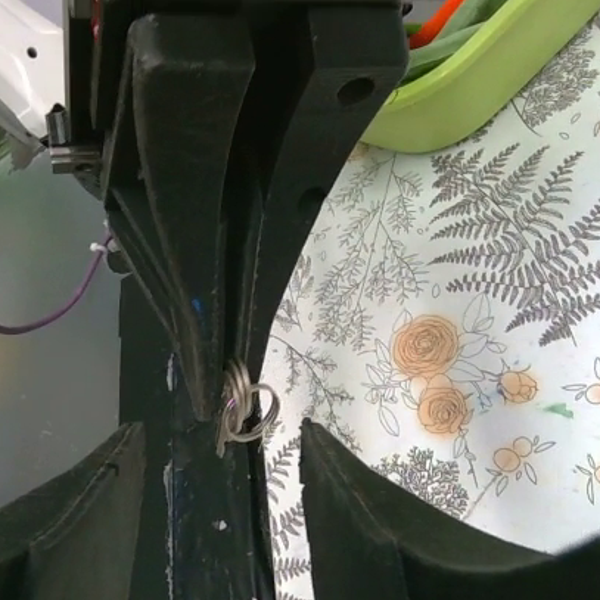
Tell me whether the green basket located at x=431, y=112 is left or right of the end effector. right
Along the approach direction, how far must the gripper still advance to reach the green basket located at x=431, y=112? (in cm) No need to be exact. 24
